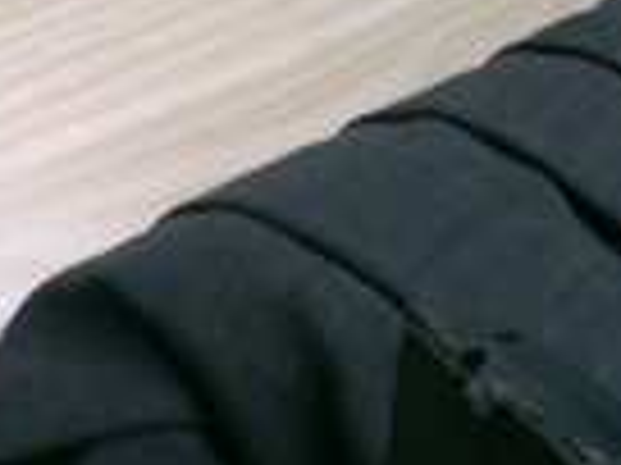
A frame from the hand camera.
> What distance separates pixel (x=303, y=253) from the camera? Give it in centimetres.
16.1
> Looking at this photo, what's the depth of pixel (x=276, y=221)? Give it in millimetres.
168
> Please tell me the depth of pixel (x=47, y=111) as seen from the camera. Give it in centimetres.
21.5
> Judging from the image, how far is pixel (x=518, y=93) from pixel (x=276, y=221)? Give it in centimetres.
7.1
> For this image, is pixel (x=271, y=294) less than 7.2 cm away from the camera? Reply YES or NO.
NO.
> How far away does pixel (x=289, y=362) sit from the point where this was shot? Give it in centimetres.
15.0
